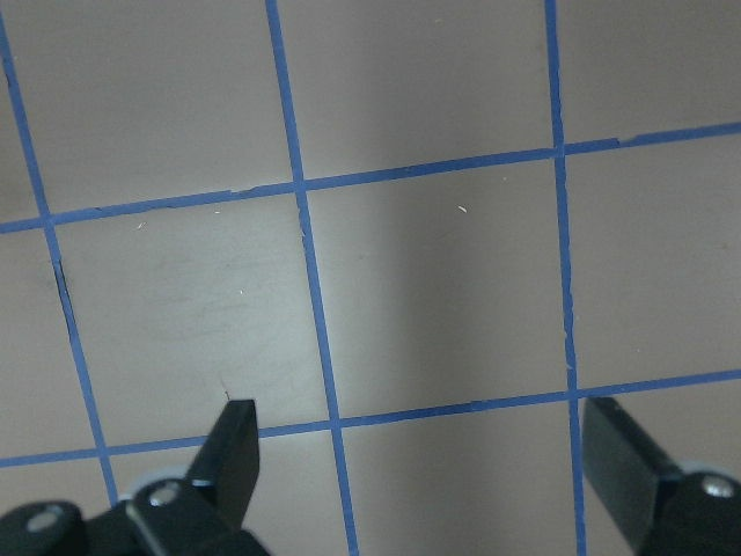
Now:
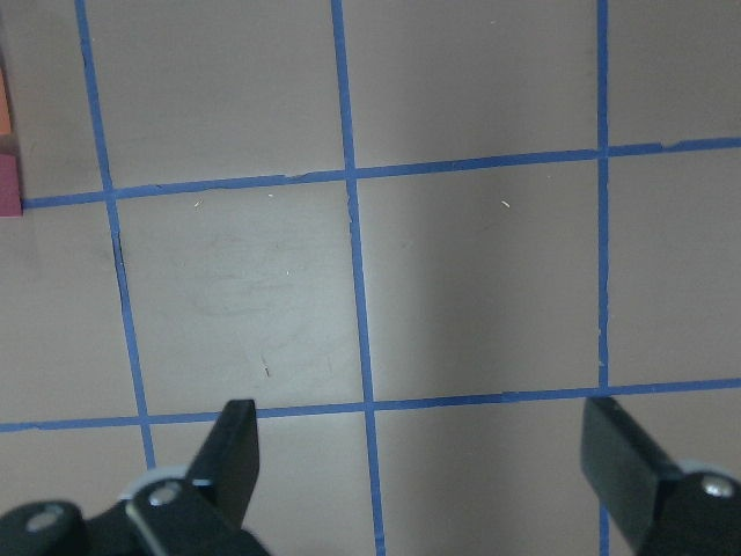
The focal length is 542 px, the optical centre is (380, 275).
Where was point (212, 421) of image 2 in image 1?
[173, 448]
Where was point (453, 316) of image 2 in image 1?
[415, 327]
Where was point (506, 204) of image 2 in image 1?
[463, 209]
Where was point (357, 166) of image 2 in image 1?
[306, 177]
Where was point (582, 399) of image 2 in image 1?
[552, 403]
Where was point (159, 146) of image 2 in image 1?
[96, 167]
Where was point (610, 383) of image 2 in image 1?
[579, 386]
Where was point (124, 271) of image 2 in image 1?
[69, 300]
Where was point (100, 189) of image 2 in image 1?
[36, 215]
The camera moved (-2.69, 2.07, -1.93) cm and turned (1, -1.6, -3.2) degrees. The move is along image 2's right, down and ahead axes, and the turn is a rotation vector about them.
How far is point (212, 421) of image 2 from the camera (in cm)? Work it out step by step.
Same point in image 1: (173, 448)
Lens distortion: small
Without the rotation = (173, 448) rotated by (-1, 1.6, 3.2) degrees = (180, 445)
Disparity in x = 180 − 212 = -32 px
Pixels from centre = 180 − 380 = -200 px
Depth = (focal length × move right − pixels from centre × move ahead) / disparity = (542 × (-2.69) − (-200) × (-1.93)) / (-32) = (-1457.98 − 386) / (-32) = -1843.98 / (-32) = 57.6 cm
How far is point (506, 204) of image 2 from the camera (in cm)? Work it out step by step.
Same point in image 1: (463, 209)
Lens distortion: small
Without the rotation = (463, 209) rotated by (-1, 1.6, 3.2) degrees = (482, 223)
Disparity in x = 482 − 506 = -24 px
Pixels from centre = 482 − 380 = 102 px
Depth = (focal length × move right − pixels from centre × move ahead) / disparity = (542 × (-2.69) − 102 × (-1.93)) / (-24) = (-1457.98 − (-196.86)) / (-24) = -1261.12 / (-24) = 52.5 cm
